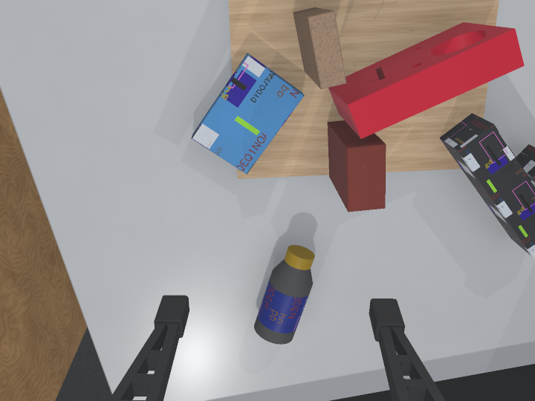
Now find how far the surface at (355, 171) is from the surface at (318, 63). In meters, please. 0.098
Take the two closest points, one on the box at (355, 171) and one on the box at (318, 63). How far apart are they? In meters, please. 0.054
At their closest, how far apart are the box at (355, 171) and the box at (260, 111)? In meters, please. 0.038
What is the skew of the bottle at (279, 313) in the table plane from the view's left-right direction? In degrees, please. 74
